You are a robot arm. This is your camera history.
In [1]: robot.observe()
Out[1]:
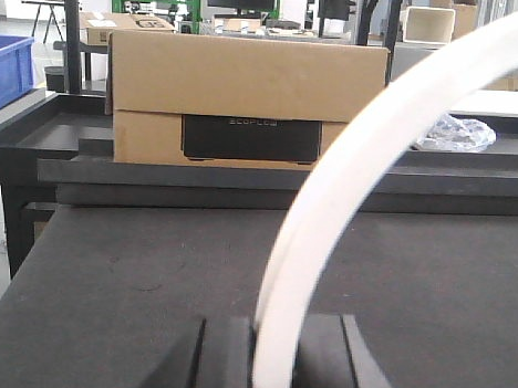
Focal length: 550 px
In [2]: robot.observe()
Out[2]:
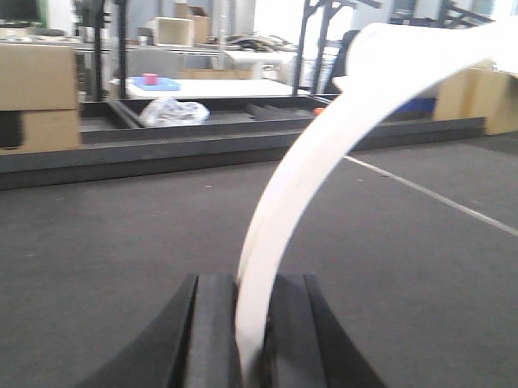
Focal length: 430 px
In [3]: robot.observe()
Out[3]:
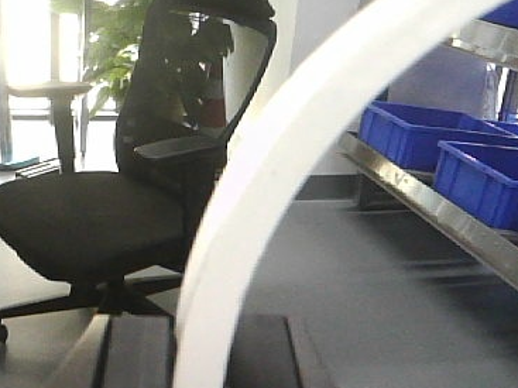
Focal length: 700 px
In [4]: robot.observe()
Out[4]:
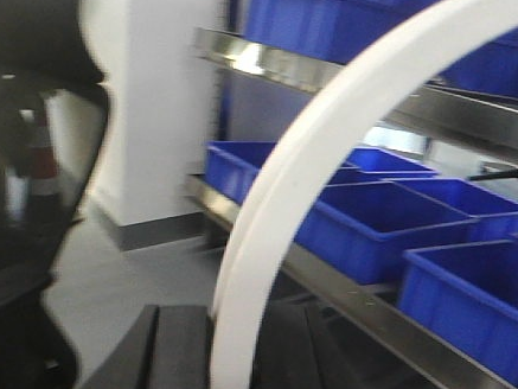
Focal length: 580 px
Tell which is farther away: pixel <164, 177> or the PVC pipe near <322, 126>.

pixel <164, 177>

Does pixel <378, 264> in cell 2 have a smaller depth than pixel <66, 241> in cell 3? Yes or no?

yes

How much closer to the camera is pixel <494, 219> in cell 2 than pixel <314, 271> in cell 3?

1410 mm

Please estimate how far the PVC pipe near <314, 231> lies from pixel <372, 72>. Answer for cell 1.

around 865 mm

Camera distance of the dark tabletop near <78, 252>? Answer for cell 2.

around 693 mm

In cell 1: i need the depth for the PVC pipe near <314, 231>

around 91 mm

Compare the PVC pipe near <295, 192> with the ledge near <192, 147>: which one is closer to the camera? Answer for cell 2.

the PVC pipe

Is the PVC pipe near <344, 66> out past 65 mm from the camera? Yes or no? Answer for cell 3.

yes

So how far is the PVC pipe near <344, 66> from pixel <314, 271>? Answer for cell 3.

around 2323 mm

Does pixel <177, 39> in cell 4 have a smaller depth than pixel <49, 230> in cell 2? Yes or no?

no

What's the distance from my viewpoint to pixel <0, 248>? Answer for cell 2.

around 682 mm

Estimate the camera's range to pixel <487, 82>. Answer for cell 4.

around 1664 mm

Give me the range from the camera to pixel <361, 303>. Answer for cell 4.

around 1563 mm

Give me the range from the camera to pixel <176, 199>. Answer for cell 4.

around 2236 mm

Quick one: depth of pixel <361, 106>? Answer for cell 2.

around 93 mm

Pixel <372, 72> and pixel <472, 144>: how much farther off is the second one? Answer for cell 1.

around 535 mm

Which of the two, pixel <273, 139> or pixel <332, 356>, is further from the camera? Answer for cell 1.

pixel <273, 139>

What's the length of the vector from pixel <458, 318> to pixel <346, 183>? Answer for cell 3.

around 848 mm

